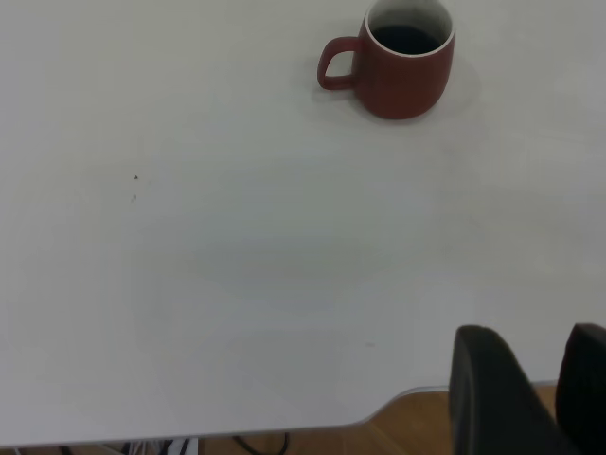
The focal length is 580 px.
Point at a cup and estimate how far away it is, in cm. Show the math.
Location: (402, 62)
Edge pixels: (320, 59), (452, 59)
Span in pixels = 452 - 320 = 132 px
Real span: about 12.0 cm
Distance = focal length * real span / span in pixels = 580 * 12.0 / 132 = 52.7 cm
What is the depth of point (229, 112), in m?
0.587
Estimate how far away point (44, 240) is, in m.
0.527
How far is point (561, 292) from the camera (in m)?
0.500
